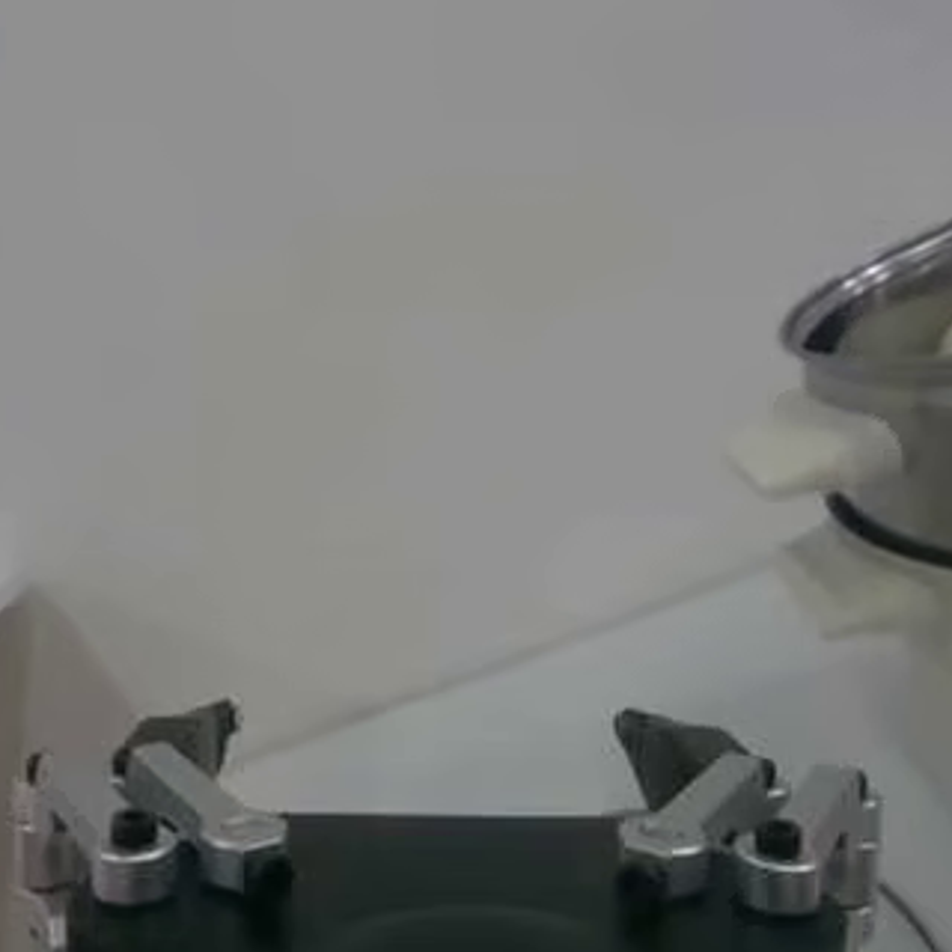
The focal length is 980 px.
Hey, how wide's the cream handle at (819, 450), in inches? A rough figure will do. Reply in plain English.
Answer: A gripper closing on the cream handle at (819, 450) needs an opening of about 2 in.
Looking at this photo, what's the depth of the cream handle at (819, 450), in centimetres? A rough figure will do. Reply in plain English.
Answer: Relative to the camera, the cream handle at (819, 450) sits at a depth of 34 cm.
